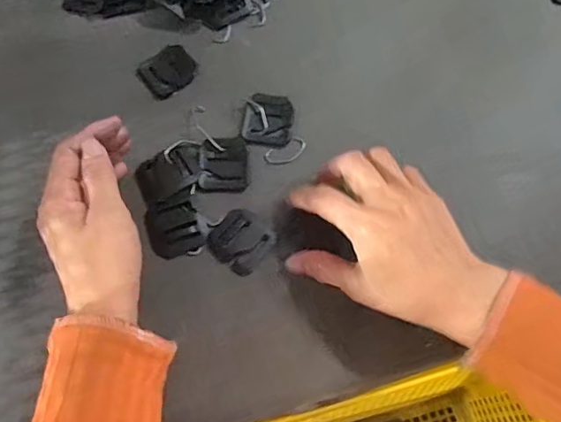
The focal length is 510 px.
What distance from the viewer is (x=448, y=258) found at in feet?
1.00

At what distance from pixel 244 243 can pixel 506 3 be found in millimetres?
331

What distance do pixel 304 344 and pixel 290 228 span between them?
0.08 metres

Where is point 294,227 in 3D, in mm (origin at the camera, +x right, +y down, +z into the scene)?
(10, 12, 376)

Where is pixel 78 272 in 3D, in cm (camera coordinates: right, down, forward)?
(-11.9, 3.6, 30.0)

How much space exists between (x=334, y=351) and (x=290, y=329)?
3.3 centimetres

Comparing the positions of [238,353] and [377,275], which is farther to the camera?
[238,353]

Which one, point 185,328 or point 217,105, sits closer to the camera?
point 185,328

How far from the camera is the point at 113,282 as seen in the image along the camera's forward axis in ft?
1.00

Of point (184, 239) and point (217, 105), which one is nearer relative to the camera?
point (184, 239)

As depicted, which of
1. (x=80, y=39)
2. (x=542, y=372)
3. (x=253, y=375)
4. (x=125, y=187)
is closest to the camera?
(x=542, y=372)

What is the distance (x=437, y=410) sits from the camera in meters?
0.45

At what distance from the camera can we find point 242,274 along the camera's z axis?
361 mm

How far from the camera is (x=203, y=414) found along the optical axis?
331 millimetres

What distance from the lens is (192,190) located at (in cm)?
37.9

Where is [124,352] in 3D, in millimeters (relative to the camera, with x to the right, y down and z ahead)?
(-89, 81, 291)

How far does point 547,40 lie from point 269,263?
319 millimetres

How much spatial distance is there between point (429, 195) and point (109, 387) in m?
0.23

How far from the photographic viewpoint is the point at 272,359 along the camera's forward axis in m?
0.35

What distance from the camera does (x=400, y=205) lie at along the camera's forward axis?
312 millimetres

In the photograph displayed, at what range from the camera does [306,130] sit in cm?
41.0

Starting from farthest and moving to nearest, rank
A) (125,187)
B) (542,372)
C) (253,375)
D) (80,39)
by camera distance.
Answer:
1. (80,39)
2. (125,187)
3. (253,375)
4. (542,372)

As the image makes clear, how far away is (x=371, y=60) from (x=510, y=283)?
23.9 cm
